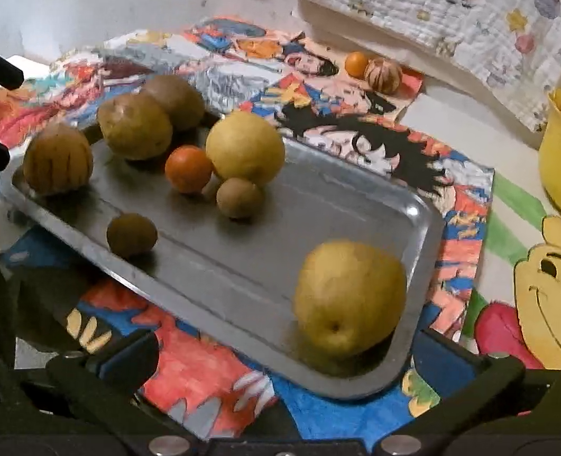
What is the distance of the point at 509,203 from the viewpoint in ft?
1.136

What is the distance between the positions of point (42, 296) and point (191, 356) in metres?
0.094

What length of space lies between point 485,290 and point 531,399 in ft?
0.663

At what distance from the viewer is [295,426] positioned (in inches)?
6.49

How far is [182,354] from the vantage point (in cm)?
18.9

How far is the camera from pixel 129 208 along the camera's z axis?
262 millimetres

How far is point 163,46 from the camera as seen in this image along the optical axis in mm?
482

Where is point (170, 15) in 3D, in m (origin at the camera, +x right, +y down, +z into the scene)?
(-0.220, -0.424, 0.686)

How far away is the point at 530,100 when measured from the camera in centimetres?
41.8

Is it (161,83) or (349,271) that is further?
(161,83)

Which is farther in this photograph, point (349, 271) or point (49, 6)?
point (49, 6)

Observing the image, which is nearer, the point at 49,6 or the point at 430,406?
the point at 430,406

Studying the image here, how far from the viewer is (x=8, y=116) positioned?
0.335 m

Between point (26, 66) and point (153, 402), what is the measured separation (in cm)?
127.2

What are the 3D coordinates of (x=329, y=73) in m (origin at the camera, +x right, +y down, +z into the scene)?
(0.067, -0.215, 0.516)

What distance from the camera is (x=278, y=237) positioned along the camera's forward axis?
264mm

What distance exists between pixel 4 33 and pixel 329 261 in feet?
5.085

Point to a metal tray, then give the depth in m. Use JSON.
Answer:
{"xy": [427, 210], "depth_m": 0.291}
